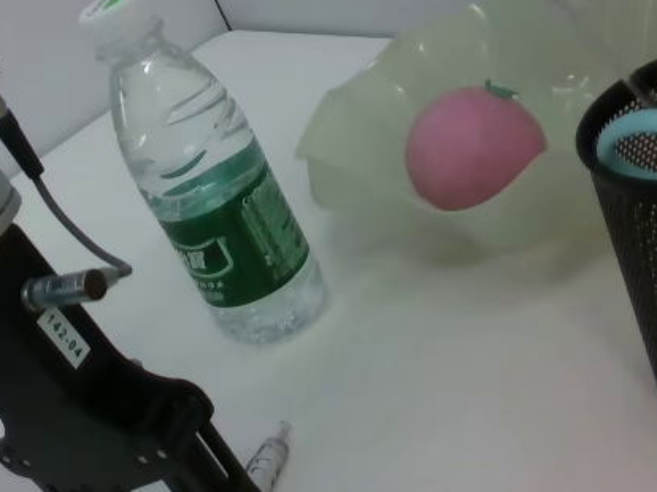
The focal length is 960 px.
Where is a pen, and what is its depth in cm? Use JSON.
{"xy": [268, 459], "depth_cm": 40.3}
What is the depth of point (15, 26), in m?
0.85
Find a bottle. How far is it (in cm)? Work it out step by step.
Pixel: (219, 205)
Edge pixels: (140, 193), (255, 136)
Span in pixels = sqrt((255 - 140)^2 + (193 - 136)^2) = 128 px
Physical span: about 5.9 cm
Depth = focal length * physical span / span in pixels = 960 * 5.9 / 128 = 44.2 cm
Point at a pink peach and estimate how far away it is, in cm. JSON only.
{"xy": [473, 142], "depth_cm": 44.3}
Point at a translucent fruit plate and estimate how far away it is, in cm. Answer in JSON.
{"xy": [362, 126], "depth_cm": 53.4}
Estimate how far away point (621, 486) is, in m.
0.32
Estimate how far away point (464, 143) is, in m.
0.45
